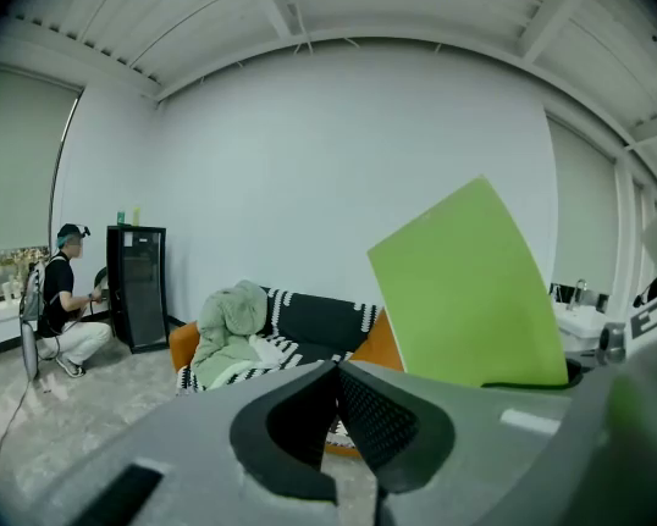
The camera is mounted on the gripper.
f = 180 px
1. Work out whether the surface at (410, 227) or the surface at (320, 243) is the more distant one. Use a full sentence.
Of the pair the surface at (410, 227) and the surface at (320, 243), the one farther out is the surface at (320, 243).
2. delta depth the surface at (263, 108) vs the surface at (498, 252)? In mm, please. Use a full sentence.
The additional distance from the camera to the surface at (263, 108), beyond the surface at (498, 252), is 1130 millimeters.
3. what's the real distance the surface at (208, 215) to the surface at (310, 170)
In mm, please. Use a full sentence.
The distance from the surface at (208, 215) to the surface at (310, 170) is 975 millimeters.
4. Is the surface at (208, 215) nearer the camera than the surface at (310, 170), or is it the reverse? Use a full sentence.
Between the surface at (208, 215) and the surface at (310, 170), the one that comes first in depth is the surface at (310, 170).
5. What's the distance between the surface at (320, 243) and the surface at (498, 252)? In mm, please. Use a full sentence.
The Euclidean distance from the surface at (320, 243) to the surface at (498, 252) measures 1069 millimeters.
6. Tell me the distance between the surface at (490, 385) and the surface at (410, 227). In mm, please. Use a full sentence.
As the crow flies, the surface at (490, 385) to the surface at (410, 227) is 168 millimeters.
